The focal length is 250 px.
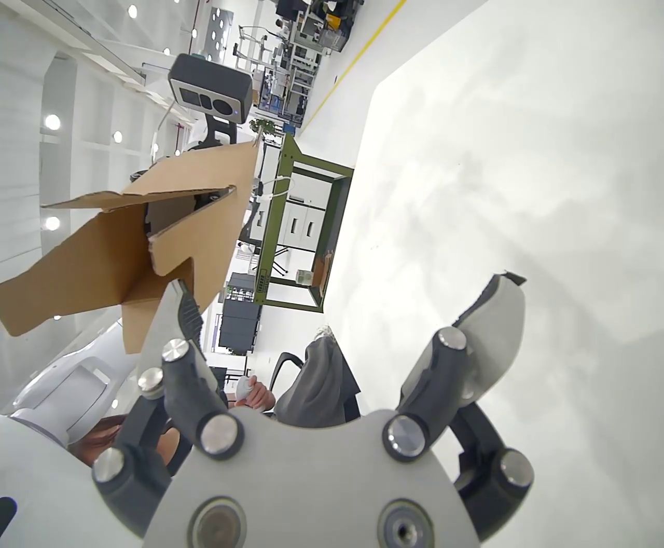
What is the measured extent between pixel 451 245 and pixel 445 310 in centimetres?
7.8

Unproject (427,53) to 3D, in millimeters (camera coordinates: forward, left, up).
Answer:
(384, -159, 335)

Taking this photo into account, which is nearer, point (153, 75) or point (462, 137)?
point (462, 137)

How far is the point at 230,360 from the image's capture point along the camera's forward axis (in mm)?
4374

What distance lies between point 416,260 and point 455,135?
0.170 metres

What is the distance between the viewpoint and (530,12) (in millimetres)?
225

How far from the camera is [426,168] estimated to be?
0.356 m

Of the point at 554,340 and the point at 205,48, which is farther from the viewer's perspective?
the point at 205,48

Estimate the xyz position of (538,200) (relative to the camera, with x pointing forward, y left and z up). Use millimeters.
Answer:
(204, -180, 50)

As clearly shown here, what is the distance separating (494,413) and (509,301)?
0.660ft

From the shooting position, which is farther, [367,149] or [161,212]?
[367,149]

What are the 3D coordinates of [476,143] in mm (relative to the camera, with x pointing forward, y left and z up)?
(279, -170, 134)

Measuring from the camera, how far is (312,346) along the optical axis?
2.418 ft

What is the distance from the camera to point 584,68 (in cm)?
17.5

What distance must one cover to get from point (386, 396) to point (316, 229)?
132.8 cm

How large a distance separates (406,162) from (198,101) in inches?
12.21

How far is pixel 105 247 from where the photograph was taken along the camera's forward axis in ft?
0.483

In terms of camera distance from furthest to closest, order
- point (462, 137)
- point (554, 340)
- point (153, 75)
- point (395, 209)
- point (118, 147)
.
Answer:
point (118, 147) > point (153, 75) > point (395, 209) > point (462, 137) > point (554, 340)

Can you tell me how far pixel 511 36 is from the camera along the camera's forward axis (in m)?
0.248

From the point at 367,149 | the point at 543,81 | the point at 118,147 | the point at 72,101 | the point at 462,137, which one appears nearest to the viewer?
the point at 543,81

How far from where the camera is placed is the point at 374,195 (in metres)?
0.498

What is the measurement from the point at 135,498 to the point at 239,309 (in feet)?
14.405

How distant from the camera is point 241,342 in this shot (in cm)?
429.2
